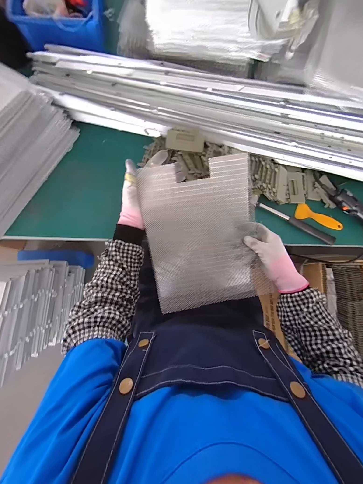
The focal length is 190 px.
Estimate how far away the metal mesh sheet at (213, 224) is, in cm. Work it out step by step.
Opposite edges: (171, 163), (197, 308)
Physical size ≈ 34.6 cm
Apparent size = √((197 − 171)² + (308 − 163)²) = 147 px
Depth = focal length × physical size / apparent size = 190 × 34.6 / 147 = 44.7 cm
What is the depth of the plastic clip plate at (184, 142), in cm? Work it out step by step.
Opposite edges: (165, 138), (204, 143)
Physical size ≈ 9.1 cm
Apparent size = √((204 − 165)² + (143 − 138)²) = 39 px
Depth = focal length × physical size / apparent size = 190 × 9.1 / 39 = 44.3 cm
